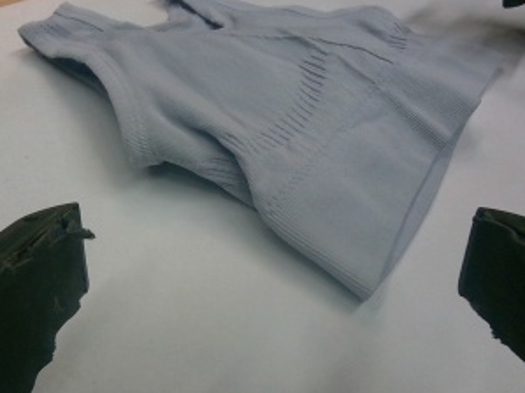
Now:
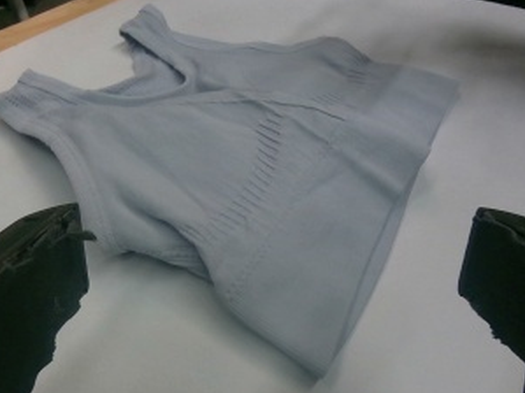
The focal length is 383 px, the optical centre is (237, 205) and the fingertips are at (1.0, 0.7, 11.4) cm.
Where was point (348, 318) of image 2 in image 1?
[394, 248]
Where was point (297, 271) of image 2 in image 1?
[341, 195]
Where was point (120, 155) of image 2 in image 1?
[159, 70]
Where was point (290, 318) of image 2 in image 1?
[333, 238]
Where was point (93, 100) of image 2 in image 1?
[132, 28]
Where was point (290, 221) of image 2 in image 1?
[334, 149]
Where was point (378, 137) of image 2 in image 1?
[427, 82]
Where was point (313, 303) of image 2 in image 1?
[357, 227]
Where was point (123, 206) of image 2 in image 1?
[161, 114]
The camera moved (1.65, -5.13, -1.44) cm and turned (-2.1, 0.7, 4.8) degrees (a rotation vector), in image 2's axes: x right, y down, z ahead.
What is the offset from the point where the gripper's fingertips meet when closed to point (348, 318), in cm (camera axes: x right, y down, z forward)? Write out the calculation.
Same point in image 1: (394, 248)
Lens distortion: small
With the camera's turn undone = (394, 248) rotated by (2.1, -0.7, -4.8) degrees = (391, 221)
Parallax in y = 221 - 318 = -97 px
Pixels from centre = 221 - 205 = 16 px
Depth = (focal length * move down - pixels from centre * move ahead) / parallax = (383 * (-5.13) - 16 * (-1.44)) / (-97) = (-1964.79 - (-23.04)) / (-97) = -1941.75 / (-97) = 20.0 cm
Right of the camera = (x - centre x) * depth / focal length = (348 - 237) * 20.0 / 383 = 5.8 cm
Down from the camera = (y - centre y) * depth / focal length = (318 - 205) * 20.0 / 383 = 5.9 cm
From the fingertips = (right, down, depth) - fingertips = (5.8, 5.9, 20.0) - (1.0, 0.7, 11.4) = (4.8, 5.2, 8.6) cm
Between the fingers? no
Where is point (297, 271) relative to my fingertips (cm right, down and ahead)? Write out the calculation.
Same point in image 1: (341, 195)
Lens distortion: small
With the camera's turn undone = (341, 195) rotated by (2.1, -0.7, -4.8) degrees = (334, 173)
Parallax in y = 173 - 271 = -98 px
Pixels from centre = 173 - 205 = -32 px
Depth = (focal length * move down - pixels from centre * move ahead) / parallax = (383 * (-5.13) - (-32) * (-1.44)) / (-98) = (-1964.79 - 46.08) / (-98) = -2010.87 / (-98) = 20.5 cm
Right of the camera = (x - centre x) * depth / focal length = (297 - 237) * 20.5 / 383 = 3.2 cm
Down from the camera = (y - centre y) * depth / focal length = (271 - 205) * 20.5 / 383 = 3.5 cm
From the fingertips = (right, down, depth) - fingertips = (3.2, 3.5, 20.5) - (1.0, 0.7, 11.4) = (2.2, 2.8, 9.1) cm
Between the fingers? no
